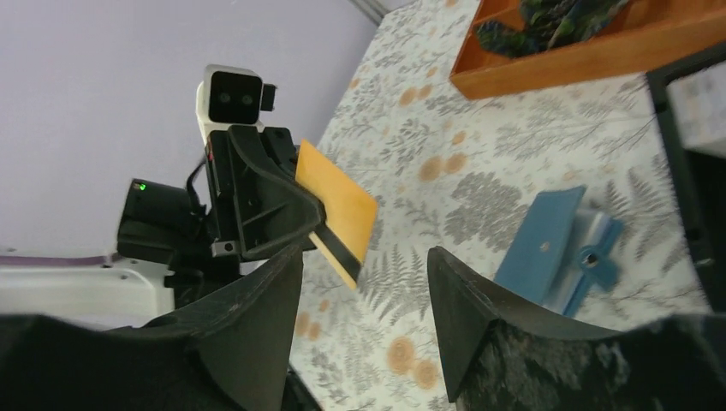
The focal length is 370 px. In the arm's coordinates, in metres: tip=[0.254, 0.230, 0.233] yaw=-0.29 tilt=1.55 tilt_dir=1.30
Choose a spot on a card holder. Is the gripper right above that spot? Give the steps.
Card holder: at (558, 261)
Going straight down, the gripper lands at: (592, 364)
Gap right in the image ≈ 0.017 m, after correcting for the viewing angle (in raw pixels, the point is left of the landing spot)
Gap up in the image ≈ 0.062 m
Image right, in the arm's axes = (cos(yaw), sin(yaw)) = (cos(-0.29), sin(-0.29)) = (0.958, -0.286)
Image up, in the arm's axes = (-sin(yaw), cos(yaw)) = (0.286, 0.958)
Move = gap right × image right + gap up × image up = 0.017 × (0.958, -0.286) + 0.062 × (0.286, 0.958) = (0.034, 0.055) m
Target = tip + move = (0.254, 0.230) + (0.034, 0.055) = (0.288, 0.285) m
Distance to move = √(0.034² + 0.055²) = 0.065 m
Lined up (within 0.02 m)? 0.065 ≥ 0.02, so no
